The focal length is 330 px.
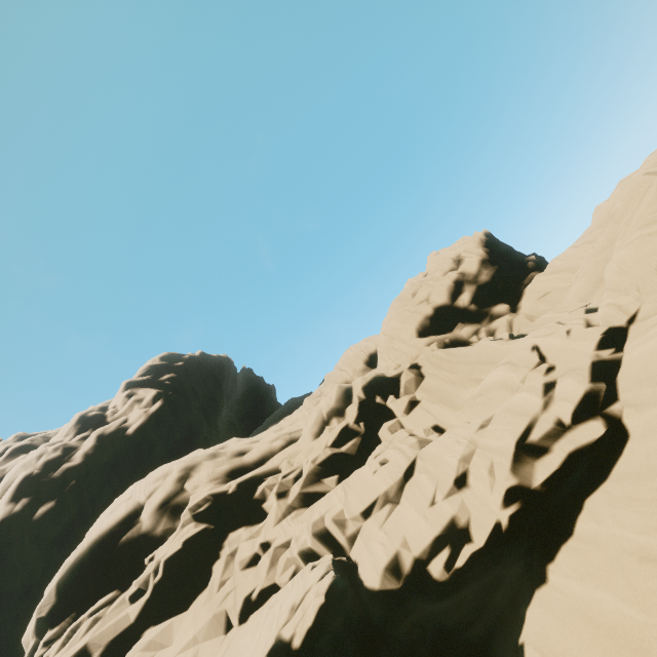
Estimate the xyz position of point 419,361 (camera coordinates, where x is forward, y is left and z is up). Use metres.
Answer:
(19.84, -5.49, -2.02)

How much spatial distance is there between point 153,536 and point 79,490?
2118 cm

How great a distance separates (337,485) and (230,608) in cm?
715

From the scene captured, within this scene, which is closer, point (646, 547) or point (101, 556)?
point (646, 547)

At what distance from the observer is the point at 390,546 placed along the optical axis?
437 inches

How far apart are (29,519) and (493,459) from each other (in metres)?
45.3

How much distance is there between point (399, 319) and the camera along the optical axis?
2522 centimetres

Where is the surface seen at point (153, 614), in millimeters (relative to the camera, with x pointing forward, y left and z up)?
(17594, 9374, -15312)

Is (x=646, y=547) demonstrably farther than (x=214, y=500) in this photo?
No

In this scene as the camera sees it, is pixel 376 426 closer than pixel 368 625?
No

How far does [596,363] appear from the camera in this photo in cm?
1016

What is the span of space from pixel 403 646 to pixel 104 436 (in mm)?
40425

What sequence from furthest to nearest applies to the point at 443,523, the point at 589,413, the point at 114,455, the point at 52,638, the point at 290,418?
the point at 114,455 → the point at 290,418 → the point at 52,638 → the point at 443,523 → the point at 589,413

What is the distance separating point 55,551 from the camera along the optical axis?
32469mm

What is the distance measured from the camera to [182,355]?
57000 millimetres

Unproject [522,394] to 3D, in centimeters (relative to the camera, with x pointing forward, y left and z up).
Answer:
(1104, -650, -223)

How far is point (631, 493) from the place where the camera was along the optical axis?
7.70m

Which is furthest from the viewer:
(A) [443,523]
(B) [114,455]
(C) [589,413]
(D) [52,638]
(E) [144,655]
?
(B) [114,455]

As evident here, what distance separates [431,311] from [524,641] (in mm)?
17943

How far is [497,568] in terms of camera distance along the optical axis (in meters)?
10.7

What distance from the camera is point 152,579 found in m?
18.2

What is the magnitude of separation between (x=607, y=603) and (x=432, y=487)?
5.02m

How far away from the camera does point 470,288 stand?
79.0 feet
